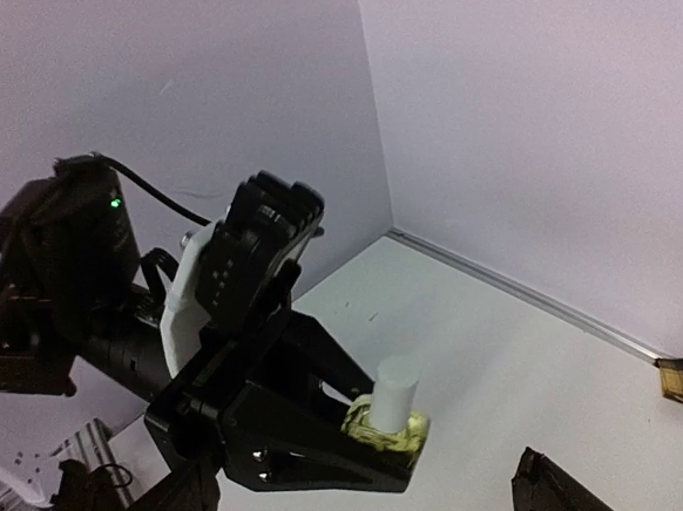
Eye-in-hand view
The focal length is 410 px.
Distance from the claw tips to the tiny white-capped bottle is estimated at 51mm.
